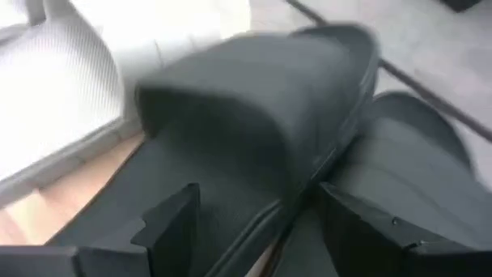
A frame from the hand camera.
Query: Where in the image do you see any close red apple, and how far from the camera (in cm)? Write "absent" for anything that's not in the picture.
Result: absent
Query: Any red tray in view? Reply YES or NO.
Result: NO
